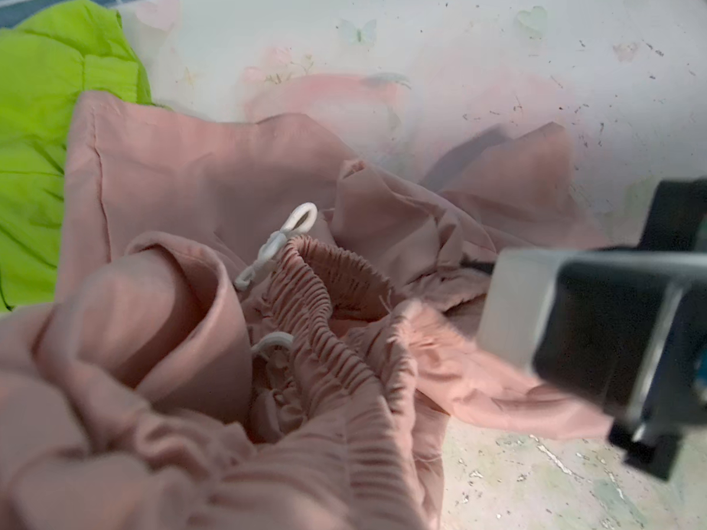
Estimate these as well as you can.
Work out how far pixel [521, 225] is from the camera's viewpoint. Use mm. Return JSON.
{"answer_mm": 418}
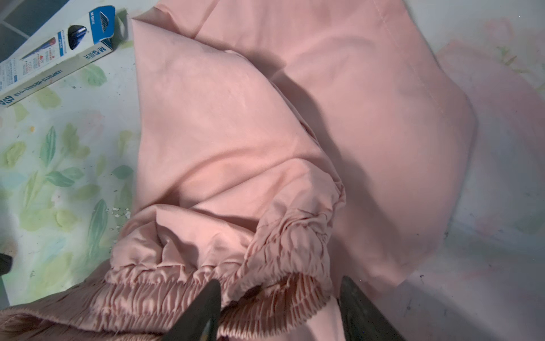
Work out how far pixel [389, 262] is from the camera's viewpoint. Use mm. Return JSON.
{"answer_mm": 164}
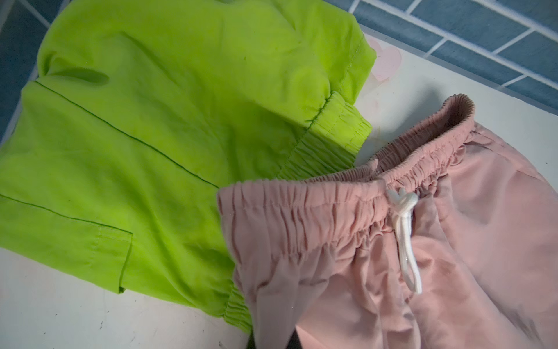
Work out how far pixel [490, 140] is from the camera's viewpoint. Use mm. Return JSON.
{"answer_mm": 215}
